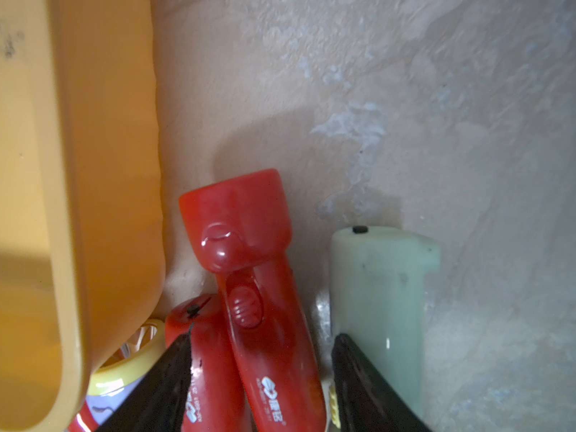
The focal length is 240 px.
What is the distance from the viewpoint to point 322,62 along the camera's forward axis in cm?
11.5

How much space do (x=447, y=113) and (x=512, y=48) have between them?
3.0 centimetres

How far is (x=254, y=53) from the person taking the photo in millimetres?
118

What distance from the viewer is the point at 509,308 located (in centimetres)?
12.1

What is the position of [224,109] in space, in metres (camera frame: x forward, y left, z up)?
(0.124, 0.034, 0.052)

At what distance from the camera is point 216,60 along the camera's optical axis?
12.1 centimetres

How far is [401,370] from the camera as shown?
95mm

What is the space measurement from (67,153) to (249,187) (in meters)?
0.061

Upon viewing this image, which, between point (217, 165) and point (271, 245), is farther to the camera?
point (217, 165)

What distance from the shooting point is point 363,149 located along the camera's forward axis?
0.119 meters

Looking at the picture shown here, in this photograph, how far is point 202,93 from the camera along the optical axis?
124mm

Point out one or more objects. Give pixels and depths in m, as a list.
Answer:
- pale green flashlight (378,284): 0.092 m
- red flashlight (239,224): 0.090 m

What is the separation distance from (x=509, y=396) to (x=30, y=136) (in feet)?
1.005

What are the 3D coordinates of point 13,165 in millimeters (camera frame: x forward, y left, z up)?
(150, 193, 33)

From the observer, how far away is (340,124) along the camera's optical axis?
0.388 feet

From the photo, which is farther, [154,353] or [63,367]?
[154,353]

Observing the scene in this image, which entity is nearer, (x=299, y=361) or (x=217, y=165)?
(x=299, y=361)

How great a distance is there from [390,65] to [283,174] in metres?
0.065
